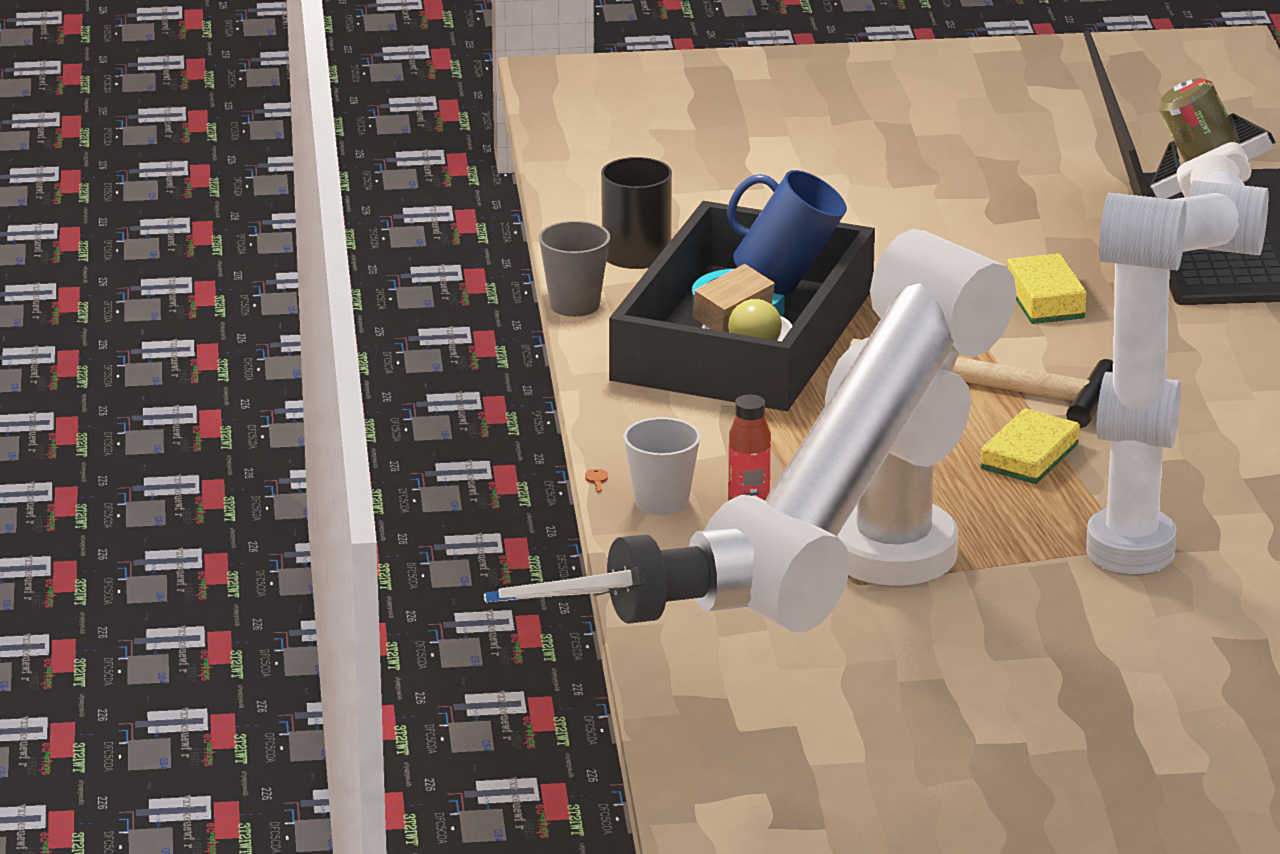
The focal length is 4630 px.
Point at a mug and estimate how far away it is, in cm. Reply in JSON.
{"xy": [787, 227], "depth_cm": 498.5}
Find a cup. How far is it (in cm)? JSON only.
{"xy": [661, 463], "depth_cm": 463.1}
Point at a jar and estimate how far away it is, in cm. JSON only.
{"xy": [1196, 118], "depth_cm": 474.4}
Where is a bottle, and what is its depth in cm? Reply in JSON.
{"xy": [749, 449], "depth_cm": 463.6}
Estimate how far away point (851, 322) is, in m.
5.037
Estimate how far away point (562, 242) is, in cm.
507.0
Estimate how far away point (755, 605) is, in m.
4.242
